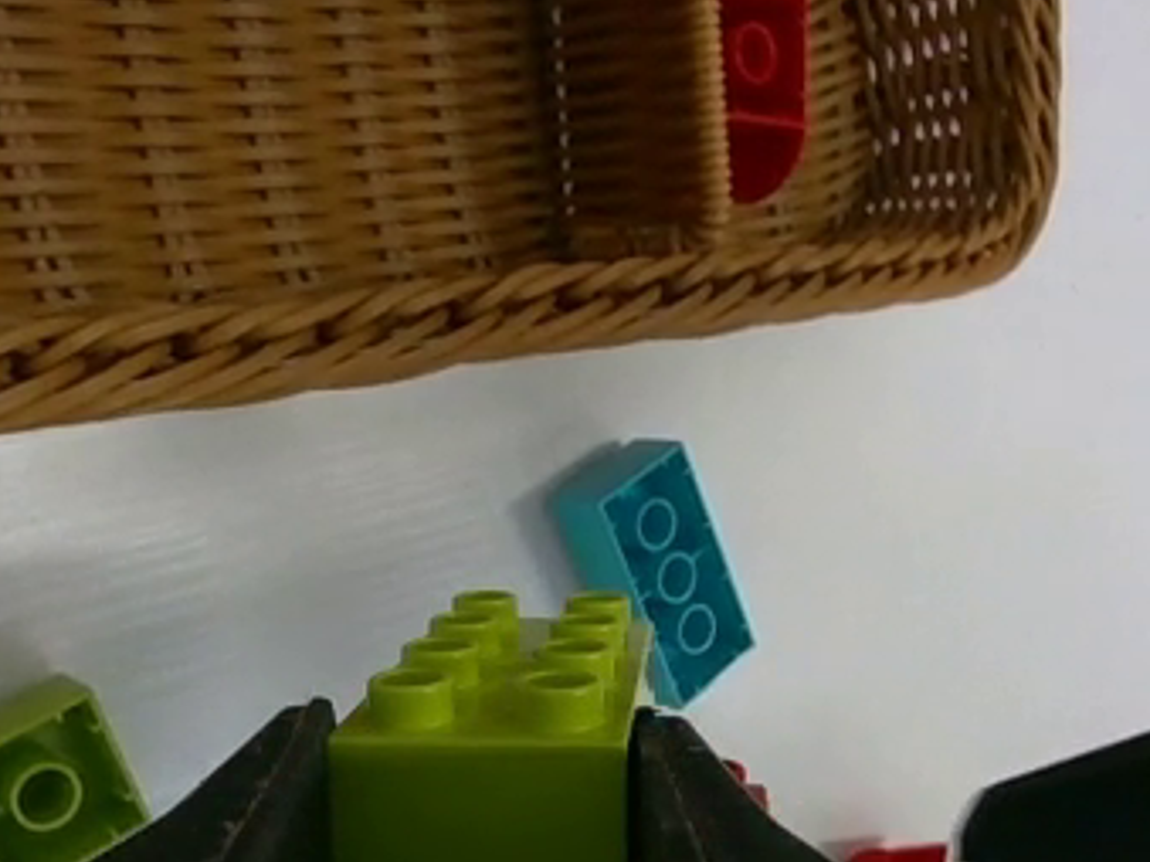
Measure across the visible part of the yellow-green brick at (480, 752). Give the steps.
Real size ≈ 3.0 cm
Edge pixels: (330, 748), (625, 756)
Size in the image = √((625 - 330)² + (756 - 748)²) = 295 px
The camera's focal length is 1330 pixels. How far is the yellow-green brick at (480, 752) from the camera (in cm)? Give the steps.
Depth = focal length · real size / size in the image = 1330 · 3.0 / 295 = 13.5 cm
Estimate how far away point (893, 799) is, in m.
0.443
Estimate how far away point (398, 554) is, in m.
0.316
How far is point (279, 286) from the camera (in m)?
0.283
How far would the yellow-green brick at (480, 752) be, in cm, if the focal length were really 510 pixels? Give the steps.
Depth = focal length · real size / size in the image = 510 · 3.0 / 295 = 5.2 cm
